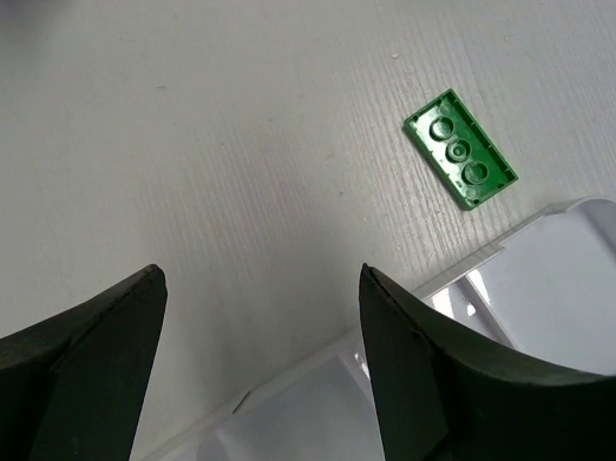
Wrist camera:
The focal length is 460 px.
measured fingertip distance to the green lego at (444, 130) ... 17.0 cm.
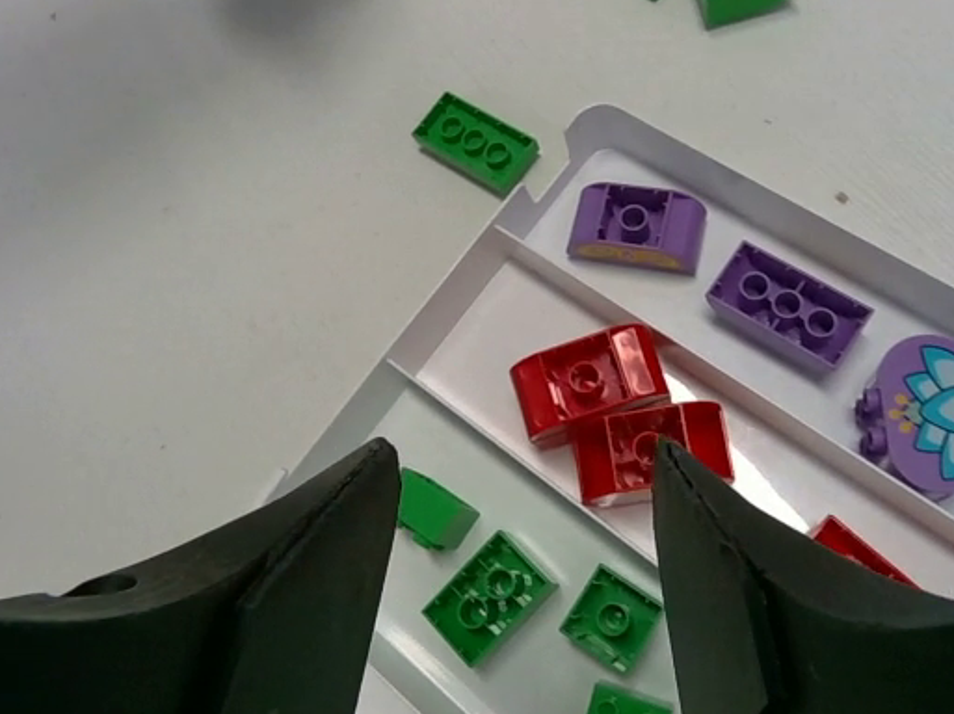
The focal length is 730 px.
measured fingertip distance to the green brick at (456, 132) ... 28.5 cm.
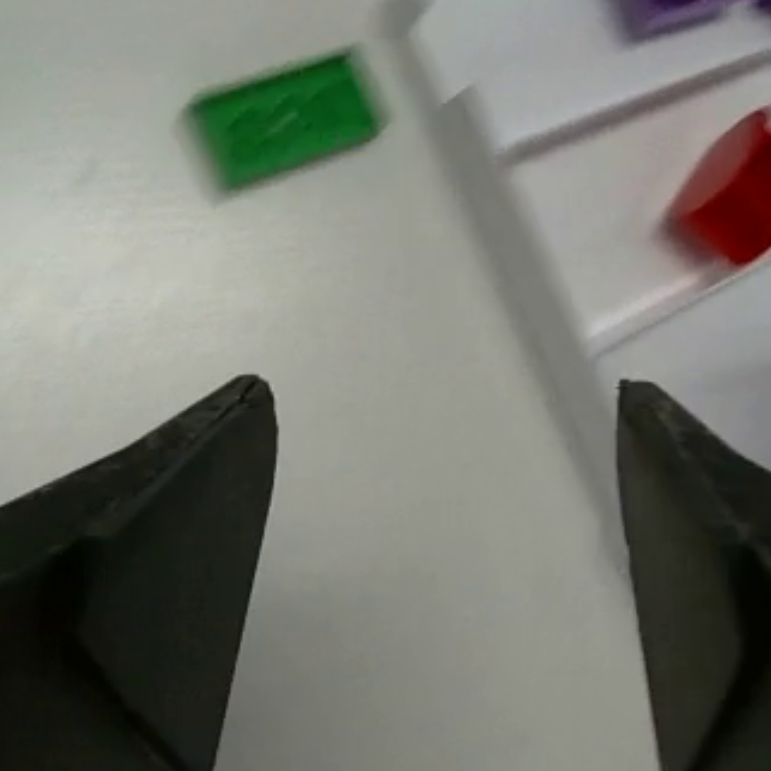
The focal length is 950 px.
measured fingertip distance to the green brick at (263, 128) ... 20.2 cm.
